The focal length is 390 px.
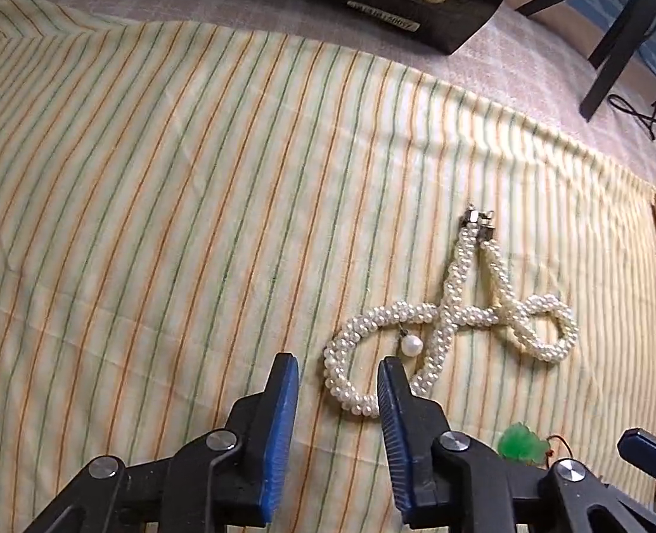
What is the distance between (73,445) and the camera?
110mm

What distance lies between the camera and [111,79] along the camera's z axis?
0.149m

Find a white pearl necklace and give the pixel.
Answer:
(451, 317)

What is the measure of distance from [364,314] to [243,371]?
52 millimetres

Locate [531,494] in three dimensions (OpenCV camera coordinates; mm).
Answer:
(41, 46, 62)

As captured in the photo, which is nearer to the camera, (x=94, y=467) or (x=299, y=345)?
(x=94, y=467)

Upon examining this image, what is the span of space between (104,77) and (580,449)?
311 mm

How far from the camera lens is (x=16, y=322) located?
0.375 ft

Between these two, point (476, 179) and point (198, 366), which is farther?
point (476, 179)

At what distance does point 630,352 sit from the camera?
194 millimetres

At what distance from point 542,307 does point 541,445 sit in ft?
0.232

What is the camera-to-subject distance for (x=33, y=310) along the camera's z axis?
11.8cm

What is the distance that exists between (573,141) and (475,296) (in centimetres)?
15.0

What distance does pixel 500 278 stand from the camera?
0.571 ft

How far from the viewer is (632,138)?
0.914ft

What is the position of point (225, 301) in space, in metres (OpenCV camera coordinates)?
(-0.038, 0.013, 0.141)

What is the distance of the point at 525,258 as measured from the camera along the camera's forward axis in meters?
0.186

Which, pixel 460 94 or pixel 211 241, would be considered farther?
pixel 460 94
